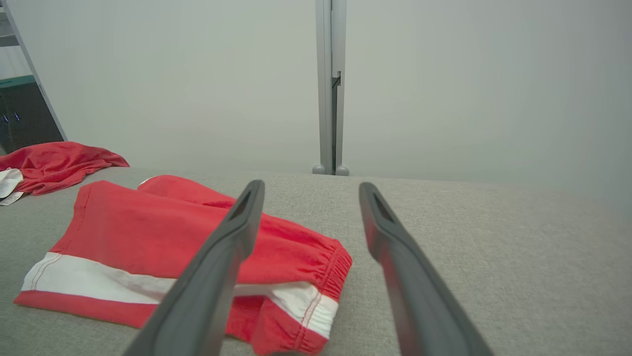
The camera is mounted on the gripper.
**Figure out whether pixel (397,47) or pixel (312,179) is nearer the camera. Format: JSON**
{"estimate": "pixel (312,179)"}

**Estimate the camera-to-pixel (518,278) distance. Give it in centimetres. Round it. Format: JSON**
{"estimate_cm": 21}

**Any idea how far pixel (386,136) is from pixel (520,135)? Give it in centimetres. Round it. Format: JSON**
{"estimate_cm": 32}

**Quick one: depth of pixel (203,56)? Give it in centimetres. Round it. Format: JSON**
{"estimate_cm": 64}

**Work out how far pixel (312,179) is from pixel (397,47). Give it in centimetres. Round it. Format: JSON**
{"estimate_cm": 38}

